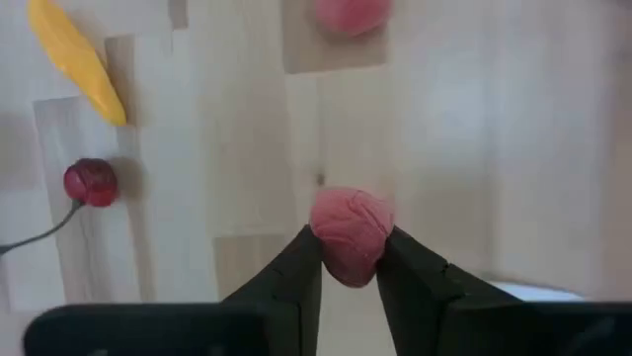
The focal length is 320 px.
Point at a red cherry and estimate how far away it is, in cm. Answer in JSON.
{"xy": [91, 184], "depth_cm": 14.5}
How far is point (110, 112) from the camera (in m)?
0.15
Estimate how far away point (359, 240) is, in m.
0.09
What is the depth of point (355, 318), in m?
0.15
